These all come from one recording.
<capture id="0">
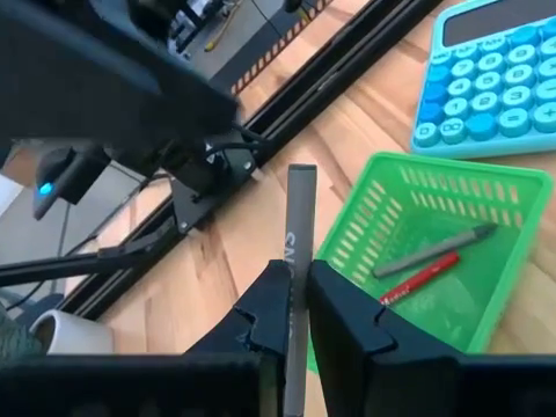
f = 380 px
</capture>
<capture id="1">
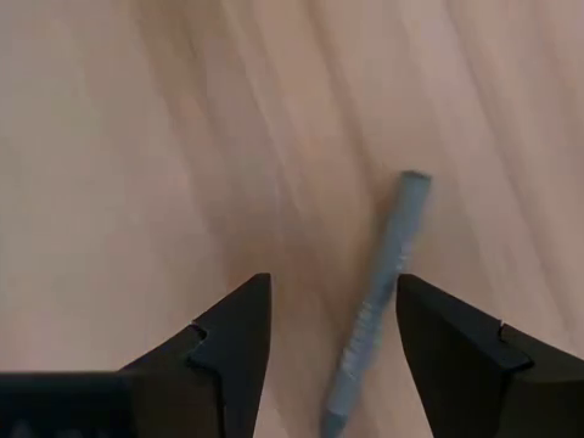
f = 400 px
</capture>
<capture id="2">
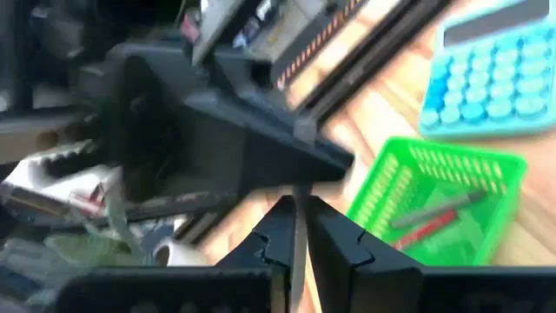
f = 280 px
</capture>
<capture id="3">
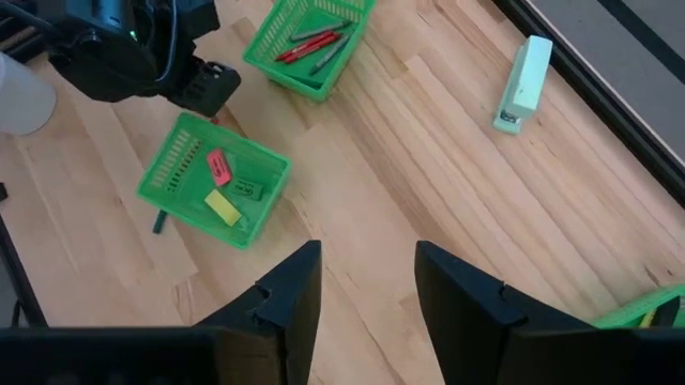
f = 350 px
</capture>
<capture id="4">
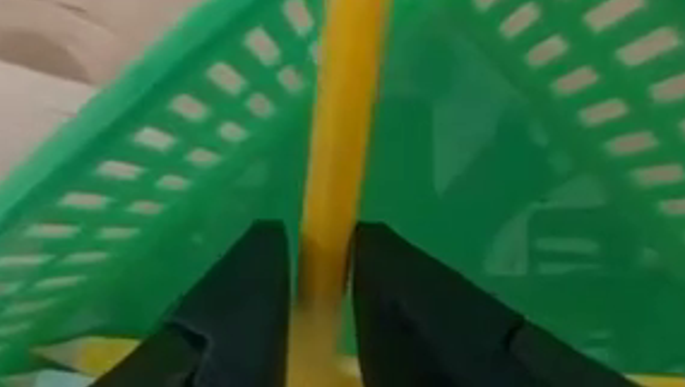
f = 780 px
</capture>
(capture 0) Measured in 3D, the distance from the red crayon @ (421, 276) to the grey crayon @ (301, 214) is 18.8 cm.
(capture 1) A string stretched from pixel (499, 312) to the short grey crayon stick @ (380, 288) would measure 3.6 cm.
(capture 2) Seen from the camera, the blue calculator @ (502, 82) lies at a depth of 25.4 cm.
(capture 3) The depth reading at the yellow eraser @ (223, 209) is 43.6 cm.
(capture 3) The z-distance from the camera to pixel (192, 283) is 42.8 cm.
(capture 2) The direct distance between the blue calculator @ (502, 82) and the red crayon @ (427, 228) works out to 14.9 cm.
